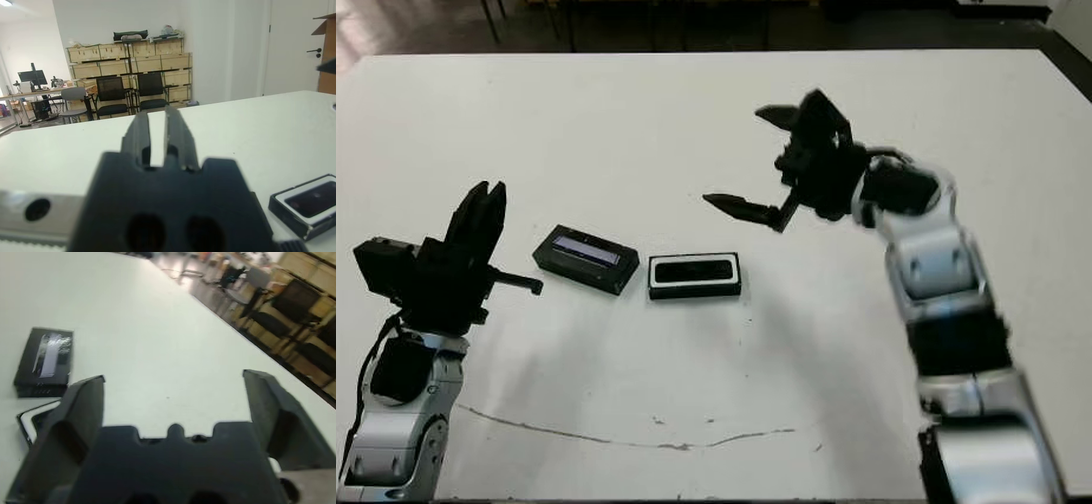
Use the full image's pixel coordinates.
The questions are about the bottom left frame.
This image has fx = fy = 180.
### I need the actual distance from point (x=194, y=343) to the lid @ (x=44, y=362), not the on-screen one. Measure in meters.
0.325 m

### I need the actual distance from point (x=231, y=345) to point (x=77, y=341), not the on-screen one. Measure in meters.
0.402 m

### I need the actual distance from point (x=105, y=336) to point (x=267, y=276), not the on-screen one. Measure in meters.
3.120 m

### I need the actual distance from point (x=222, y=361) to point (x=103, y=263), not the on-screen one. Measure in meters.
0.570 m

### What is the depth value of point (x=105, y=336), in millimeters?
367 mm

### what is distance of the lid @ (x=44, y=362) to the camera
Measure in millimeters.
242 mm

